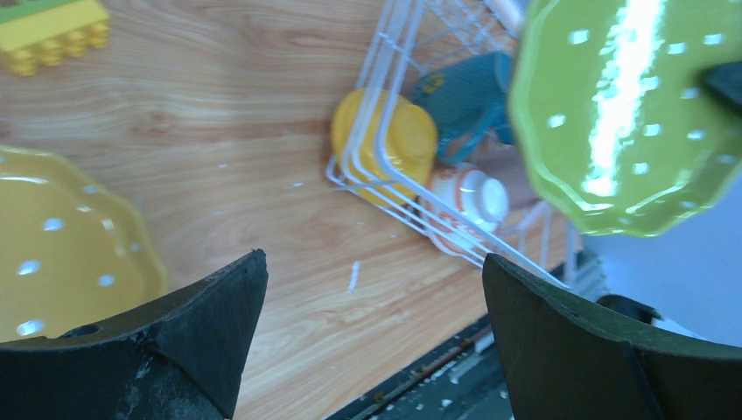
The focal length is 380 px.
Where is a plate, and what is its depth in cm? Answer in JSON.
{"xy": [629, 139], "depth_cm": 24.6}
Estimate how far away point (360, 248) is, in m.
0.391
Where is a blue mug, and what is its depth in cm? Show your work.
Location: (459, 92)
Endpoints: (455, 63), (482, 138)
Span in the image = √((482 - 455)² + (138 - 63)²) = 80 px
Real span ≈ 8.5 cm
Distance = focal length · real span / span in the image = 380 · 8.5 / 80 = 40.4 cm
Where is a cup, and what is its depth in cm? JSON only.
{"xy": [472, 192], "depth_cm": 40.1}
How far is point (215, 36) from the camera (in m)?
0.327
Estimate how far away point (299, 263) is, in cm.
34.4
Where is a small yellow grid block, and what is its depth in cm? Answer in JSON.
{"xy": [52, 34], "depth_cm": 22.7}
